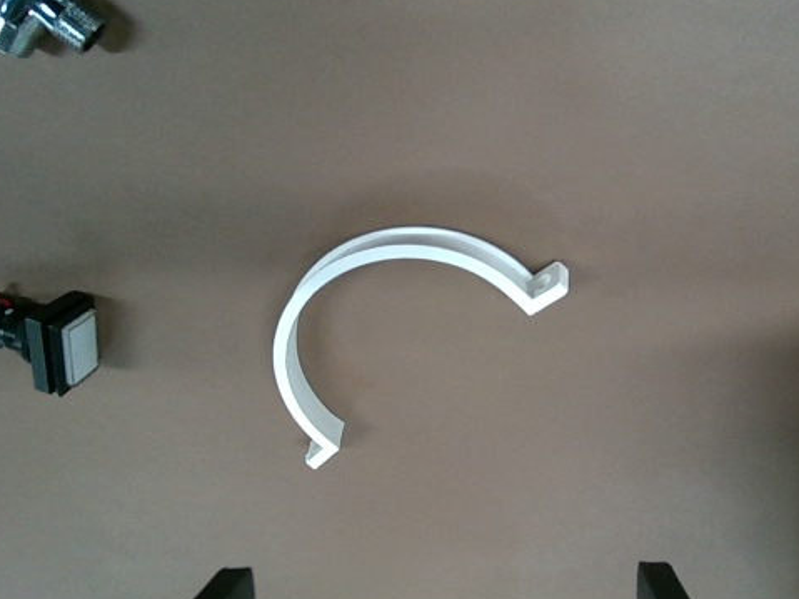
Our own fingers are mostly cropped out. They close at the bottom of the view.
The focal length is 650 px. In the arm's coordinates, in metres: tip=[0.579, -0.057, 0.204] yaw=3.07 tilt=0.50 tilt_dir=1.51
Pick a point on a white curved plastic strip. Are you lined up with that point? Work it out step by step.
White curved plastic strip: pixel (531, 291)
Going straight down, the gripper lands at: (465, 230)
Gap right in the picture ≈ 0.034 m
Gap up in the picture ≈ -0.030 m
Picture right, in the arm's axes = (cos(yaw), sin(yaw)) = (cos(3.07), sin(3.07)) = (-0.997, 0.072)
Picture up, in the arm's axes = (-sin(yaw), cos(yaw)) = (-0.072, -0.997)
Move = gap right × picture right + gap up × picture up = 0.034 × (-0.997, 0.072) + (-0.030) × (-0.072, -0.997) = (-0.032, 0.032) m
Target = tip + move = (0.579, -0.057) + (-0.032, 0.032) = (0.547, -0.025) m
Distance to move = √((-0.032)² + 0.032²) = 0.045 m
Lined up (within 0.02 m)? 0.045 ≥ 0.02, so no
